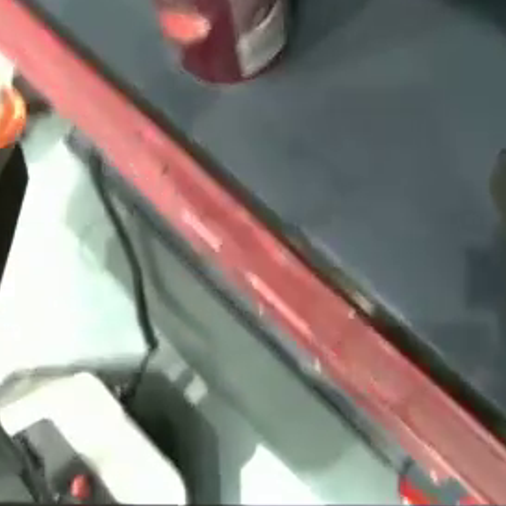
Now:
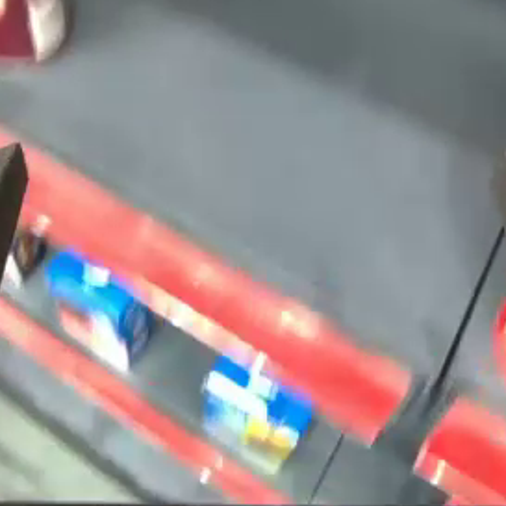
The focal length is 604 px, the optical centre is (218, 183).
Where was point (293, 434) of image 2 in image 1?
hidden
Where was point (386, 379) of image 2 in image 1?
out of view
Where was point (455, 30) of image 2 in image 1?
out of view
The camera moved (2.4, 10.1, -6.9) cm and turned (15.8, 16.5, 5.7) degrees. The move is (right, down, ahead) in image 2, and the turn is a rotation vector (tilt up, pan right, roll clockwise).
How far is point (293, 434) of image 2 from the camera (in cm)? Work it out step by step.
Same point in image 1: hidden, so can't triangulate
Depth by eye ≈ 51.4 cm
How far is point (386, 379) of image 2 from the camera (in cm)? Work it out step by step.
Same point in image 1: out of view, so can't triangulate
Depth by eye ≈ 27.9 cm
